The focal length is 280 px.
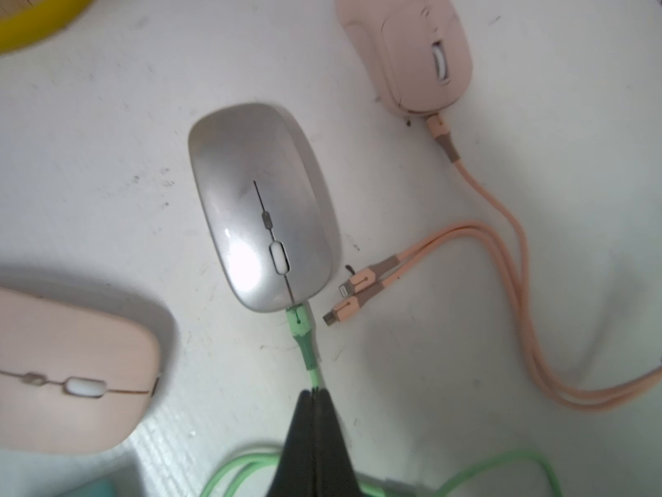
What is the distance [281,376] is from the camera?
0.494 feet

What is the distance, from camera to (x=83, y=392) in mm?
115

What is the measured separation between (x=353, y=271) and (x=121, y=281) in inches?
4.97

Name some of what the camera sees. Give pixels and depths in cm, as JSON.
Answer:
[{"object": "plug", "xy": [299, 323], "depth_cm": 15.2}, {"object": "silver mouse", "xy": [263, 206], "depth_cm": 14.2}]

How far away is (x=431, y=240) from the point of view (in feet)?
0.584

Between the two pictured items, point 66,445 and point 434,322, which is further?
point 434,322

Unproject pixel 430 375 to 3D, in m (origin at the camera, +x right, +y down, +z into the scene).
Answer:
(0.057, 0.068, 0.166)

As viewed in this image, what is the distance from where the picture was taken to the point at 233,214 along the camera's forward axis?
5.44 inches

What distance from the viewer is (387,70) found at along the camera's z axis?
0.168 m

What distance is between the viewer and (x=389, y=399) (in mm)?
160

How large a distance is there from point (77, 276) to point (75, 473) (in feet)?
0.288

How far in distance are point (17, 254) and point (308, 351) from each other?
15.8 cm

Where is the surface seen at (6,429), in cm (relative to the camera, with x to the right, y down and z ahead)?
(-13.3, 6.9, 10.6)

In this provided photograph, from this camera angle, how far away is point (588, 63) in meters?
0.225

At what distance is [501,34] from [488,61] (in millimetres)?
26

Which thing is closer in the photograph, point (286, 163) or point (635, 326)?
point (286, 163)

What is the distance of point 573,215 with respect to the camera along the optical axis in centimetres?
20.1

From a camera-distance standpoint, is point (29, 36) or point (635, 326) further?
point (635, 326)
